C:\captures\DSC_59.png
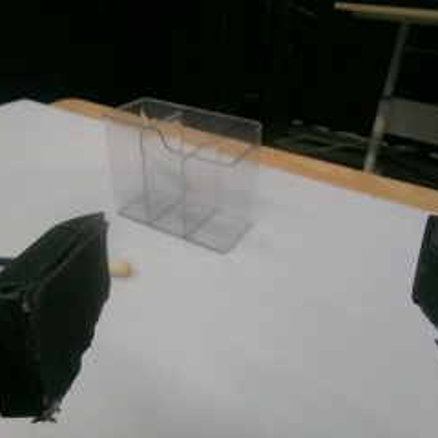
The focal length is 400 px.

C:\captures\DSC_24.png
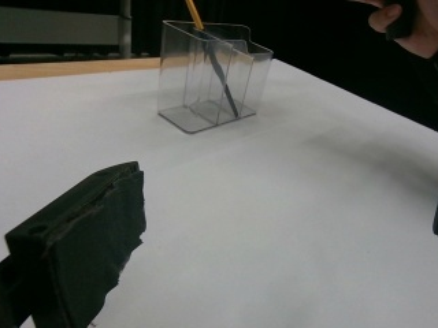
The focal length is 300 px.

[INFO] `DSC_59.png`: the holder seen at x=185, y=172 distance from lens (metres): 0.324
